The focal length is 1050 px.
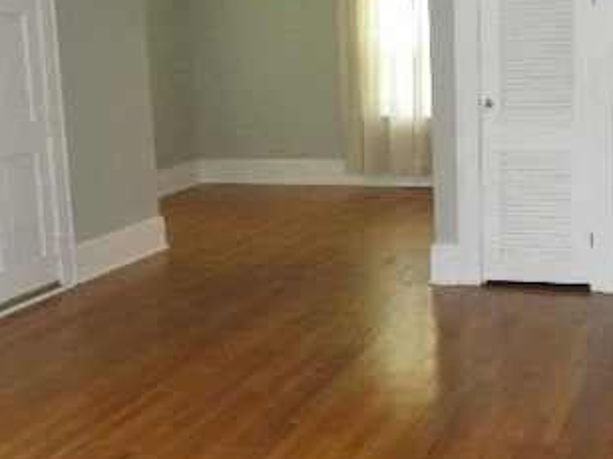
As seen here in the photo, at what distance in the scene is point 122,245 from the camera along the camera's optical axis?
6.73 m

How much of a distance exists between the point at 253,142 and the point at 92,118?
12.3 ft

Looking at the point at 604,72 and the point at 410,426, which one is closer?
the point at 410,426

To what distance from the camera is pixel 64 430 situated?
12.8 ft

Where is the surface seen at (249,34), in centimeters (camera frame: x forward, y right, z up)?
(989, -53, 183)

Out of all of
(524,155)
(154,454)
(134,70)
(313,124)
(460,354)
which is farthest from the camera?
(313,124)

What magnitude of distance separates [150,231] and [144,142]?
1.97 ft

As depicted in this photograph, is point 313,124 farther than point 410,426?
Yes

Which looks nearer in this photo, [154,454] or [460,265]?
[154,454]

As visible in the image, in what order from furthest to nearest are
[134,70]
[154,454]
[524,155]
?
[134,70], [524,155], [154,454]

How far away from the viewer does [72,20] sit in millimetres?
6230

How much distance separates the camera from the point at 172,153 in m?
9.88

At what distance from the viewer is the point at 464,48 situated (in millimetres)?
5535

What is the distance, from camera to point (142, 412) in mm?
4053

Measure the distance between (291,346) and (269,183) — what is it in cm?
531

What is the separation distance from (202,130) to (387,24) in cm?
217

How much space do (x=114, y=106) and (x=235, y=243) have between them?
1.31 metres

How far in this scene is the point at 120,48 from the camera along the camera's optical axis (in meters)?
6.74

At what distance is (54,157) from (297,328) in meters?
1.92

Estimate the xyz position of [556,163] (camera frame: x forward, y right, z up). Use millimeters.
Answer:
(5493, 1302, 342)

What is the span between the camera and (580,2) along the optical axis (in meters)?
5.30

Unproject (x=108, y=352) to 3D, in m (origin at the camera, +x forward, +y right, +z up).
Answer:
(4.88, -0.92, -0.57)

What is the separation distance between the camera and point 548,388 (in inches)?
163
